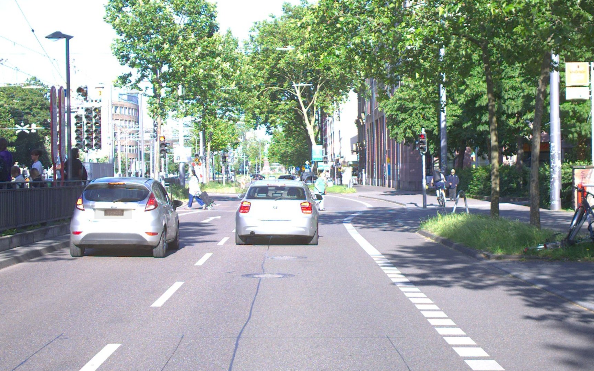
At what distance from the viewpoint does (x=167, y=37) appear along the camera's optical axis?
186 feet

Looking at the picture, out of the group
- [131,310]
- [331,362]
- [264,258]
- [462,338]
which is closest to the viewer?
[331,362]

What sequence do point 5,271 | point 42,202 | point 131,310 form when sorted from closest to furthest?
point 131,310, point 5,271, point 42,202

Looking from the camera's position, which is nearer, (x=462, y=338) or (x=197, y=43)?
(x=462, y=338)

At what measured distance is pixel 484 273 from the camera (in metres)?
18.7

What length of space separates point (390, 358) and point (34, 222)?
14.1 meters

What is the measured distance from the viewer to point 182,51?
2149 inches

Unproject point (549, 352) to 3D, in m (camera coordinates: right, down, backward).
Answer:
(2.23, 1.46, -10.37)

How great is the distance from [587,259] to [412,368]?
10683 millimetres

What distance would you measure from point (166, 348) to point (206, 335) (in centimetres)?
90

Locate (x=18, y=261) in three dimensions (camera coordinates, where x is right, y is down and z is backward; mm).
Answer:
(-4480, 1212, -18904)

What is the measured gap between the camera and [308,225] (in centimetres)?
2439

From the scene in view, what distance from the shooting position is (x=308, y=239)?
981 inches

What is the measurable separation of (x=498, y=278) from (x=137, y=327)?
7.67 m

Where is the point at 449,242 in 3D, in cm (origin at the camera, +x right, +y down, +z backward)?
(350, 131, -2702)

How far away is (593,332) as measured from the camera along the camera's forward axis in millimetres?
11788

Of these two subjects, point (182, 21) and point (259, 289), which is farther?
point (182, 21)

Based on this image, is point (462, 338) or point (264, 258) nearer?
point (462, 338)

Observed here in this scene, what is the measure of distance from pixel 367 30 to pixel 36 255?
11.4 metres

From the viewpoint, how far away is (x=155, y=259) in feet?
69.6

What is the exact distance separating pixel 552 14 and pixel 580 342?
16132 millimetres

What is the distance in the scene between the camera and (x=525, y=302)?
14490 millimetres

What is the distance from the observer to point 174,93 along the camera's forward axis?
5479 centimetres
